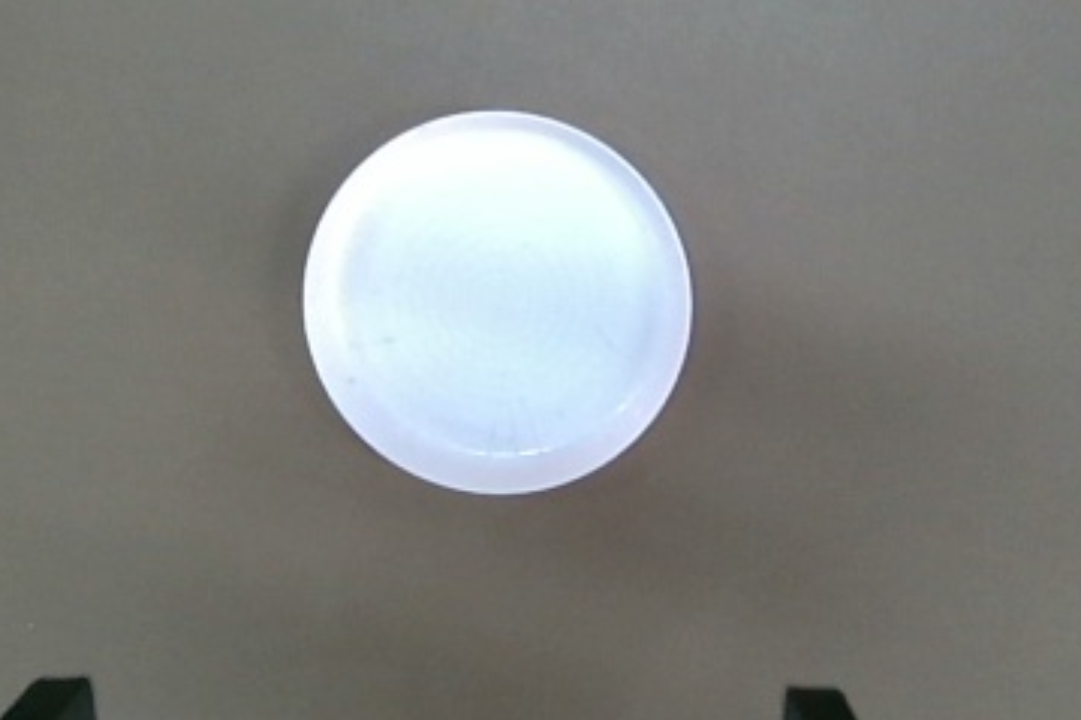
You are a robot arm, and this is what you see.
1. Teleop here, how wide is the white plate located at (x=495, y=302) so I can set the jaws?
I'd estimate 0.186 metres.
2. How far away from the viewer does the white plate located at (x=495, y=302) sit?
Somewhere near 0.564 metres.
